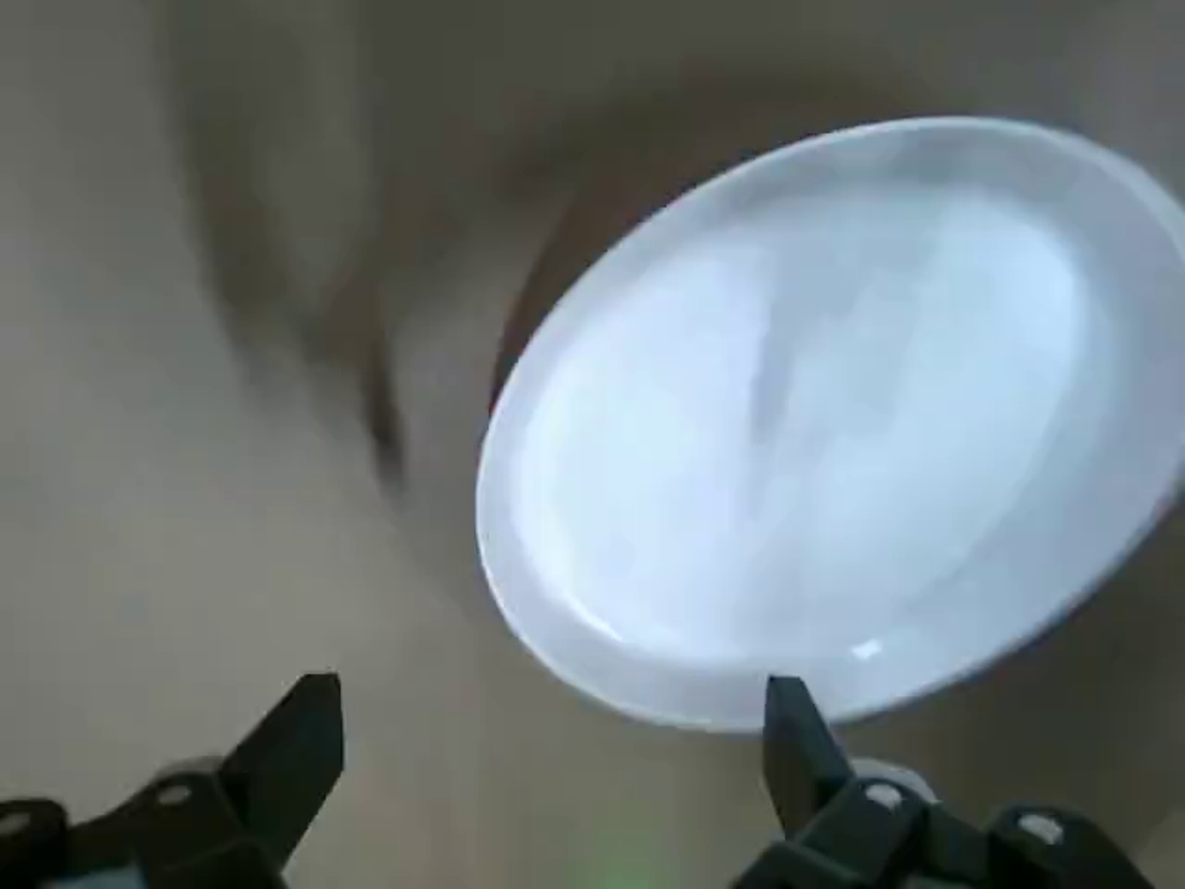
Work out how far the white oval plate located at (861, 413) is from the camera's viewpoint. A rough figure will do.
194 millimetres.
